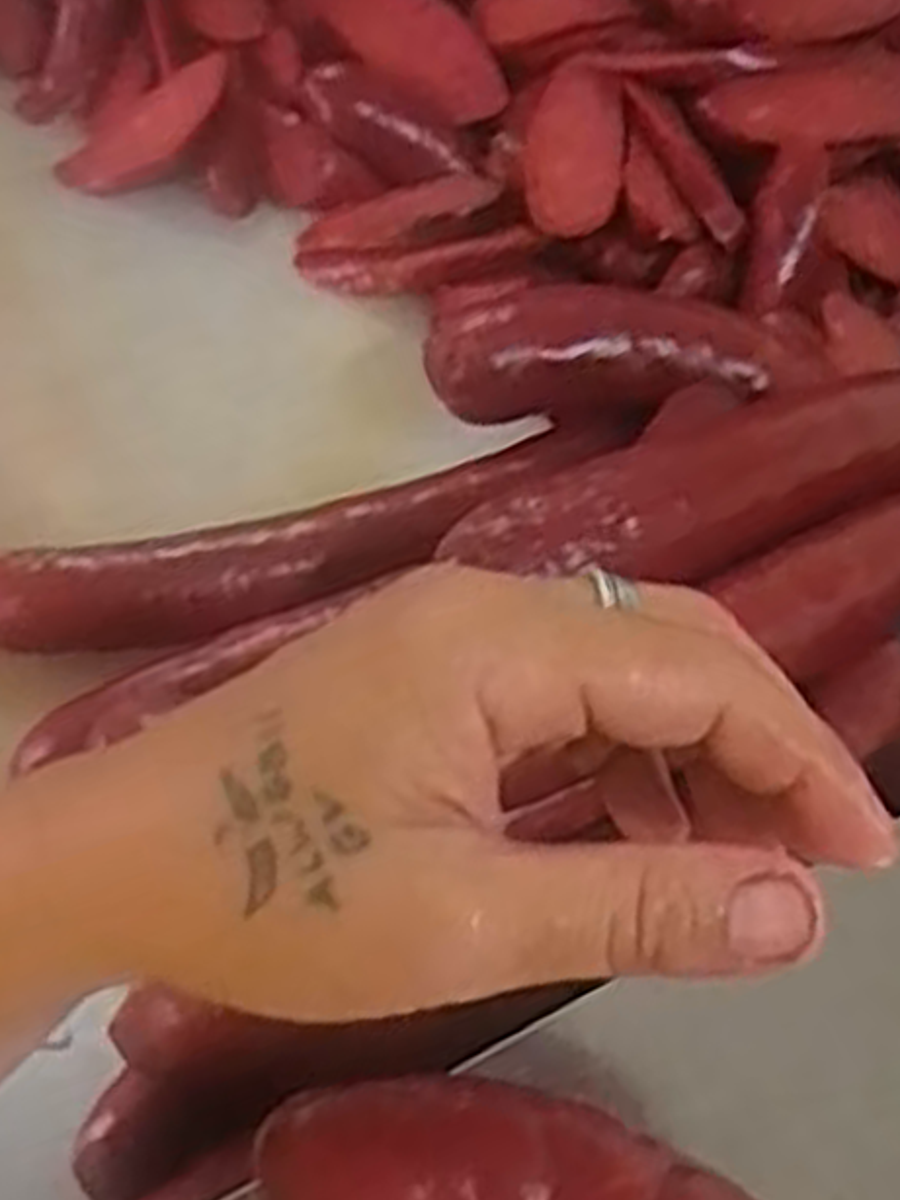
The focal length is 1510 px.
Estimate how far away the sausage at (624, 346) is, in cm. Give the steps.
Edges: (439, 400), (816, 359)
True size ≈ 13.0 cm
Size in pixels = sqrt((816 - 439)^2 + (400 - 359)^2) = 379 px
Depth = focal length * true size / size in pixels = 1510 * 13.0 / 379 = 51.8 cm
